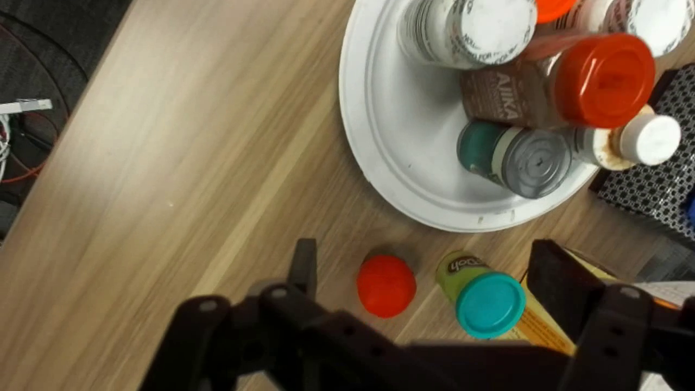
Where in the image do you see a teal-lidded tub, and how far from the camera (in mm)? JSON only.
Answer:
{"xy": [483, 299], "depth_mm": 277}

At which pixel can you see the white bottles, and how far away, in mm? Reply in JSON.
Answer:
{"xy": [472, 32], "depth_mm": 186}

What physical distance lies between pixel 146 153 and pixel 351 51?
5.65 inches

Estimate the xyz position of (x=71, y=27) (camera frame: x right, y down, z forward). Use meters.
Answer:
(-0.783, -0.479, 1.122)

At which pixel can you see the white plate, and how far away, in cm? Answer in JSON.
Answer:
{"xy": [412, 179], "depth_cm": 28.4}

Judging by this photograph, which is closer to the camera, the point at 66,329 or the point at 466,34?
the point at 466,34

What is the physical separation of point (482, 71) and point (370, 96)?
0.230 ft

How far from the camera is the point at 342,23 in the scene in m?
0.252

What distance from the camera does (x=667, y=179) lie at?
0.271m

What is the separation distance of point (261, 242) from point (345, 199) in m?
0.068

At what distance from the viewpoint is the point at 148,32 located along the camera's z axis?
23.4 cm

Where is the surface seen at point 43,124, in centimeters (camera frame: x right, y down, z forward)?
(-90.7, -21.6, 118.1)

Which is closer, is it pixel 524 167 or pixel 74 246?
pixel 524 167

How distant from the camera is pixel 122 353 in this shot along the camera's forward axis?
292 mm

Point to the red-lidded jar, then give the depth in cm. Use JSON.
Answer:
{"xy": [596, 82], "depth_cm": 18.1}

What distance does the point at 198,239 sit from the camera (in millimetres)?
277

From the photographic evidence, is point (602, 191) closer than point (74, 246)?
No

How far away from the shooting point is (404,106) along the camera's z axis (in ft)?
0.900

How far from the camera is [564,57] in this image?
184 mm

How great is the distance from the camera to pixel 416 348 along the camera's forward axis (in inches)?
3.77

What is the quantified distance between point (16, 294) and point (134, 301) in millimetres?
72
